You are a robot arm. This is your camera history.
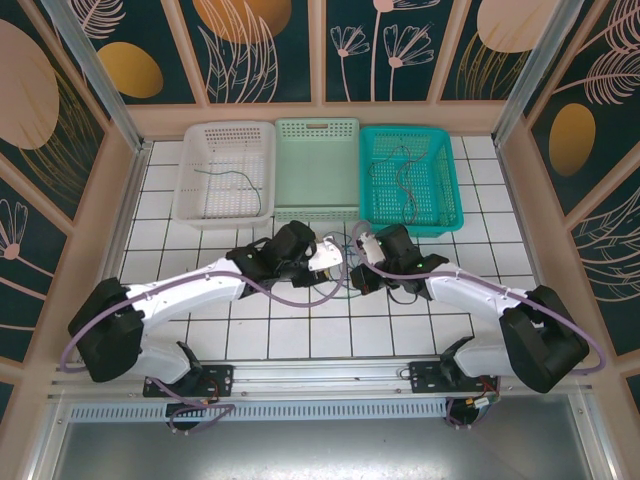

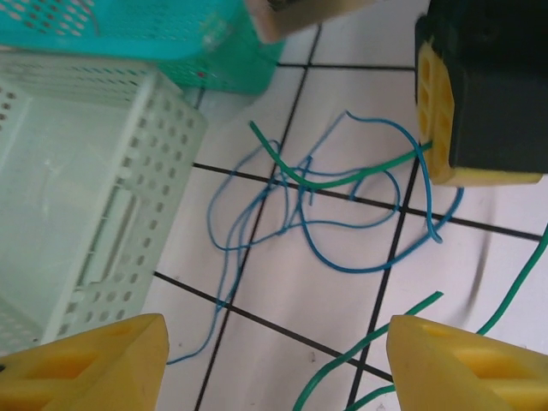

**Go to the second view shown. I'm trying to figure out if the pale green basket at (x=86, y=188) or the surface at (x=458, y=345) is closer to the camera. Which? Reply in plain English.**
Of the pale green basket at (x=86, y=188) and the surface at (x=458, y=345), the camera is closer to the surface at (x=458, y=345).

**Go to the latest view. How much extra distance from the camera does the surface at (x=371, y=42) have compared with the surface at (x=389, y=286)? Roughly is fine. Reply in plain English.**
The additional distance from the camera to the surface at (x=371, y=42), beyond the surface at (x=389, y=286), is 5 cm.

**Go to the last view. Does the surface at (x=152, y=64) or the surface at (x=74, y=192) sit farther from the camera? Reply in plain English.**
Of the surface at (x=152, y=64) and the surface at (x=74, y=192), the one with the larger depth is the surface at (x=74, y=192).

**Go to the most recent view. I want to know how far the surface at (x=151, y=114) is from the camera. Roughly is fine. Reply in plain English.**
The camera sees the surface at (x=151, y=114) at a depth of 24 cm.

